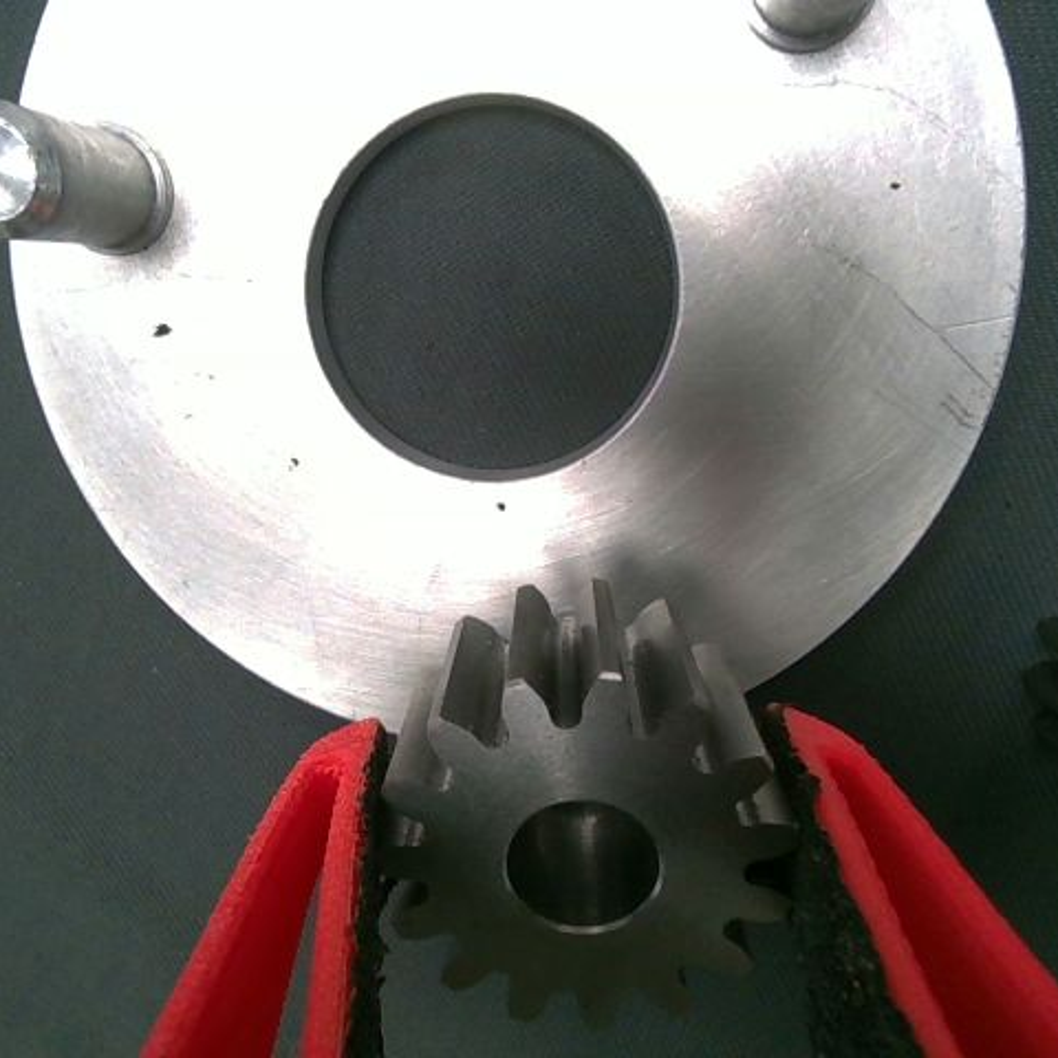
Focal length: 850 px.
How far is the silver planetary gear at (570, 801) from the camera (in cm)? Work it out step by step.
True size ≈ 3.8 cm
Opposite edges: (386, 801), (781, 801)
Size in pixels = 781 - 386 = 395 px
Depth = focal length × true size / size in pixels = 850 × 3.8 / 395 = 8.2 cm
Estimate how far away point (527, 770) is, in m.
0.080
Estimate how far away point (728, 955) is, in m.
0.085
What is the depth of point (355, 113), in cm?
10.9
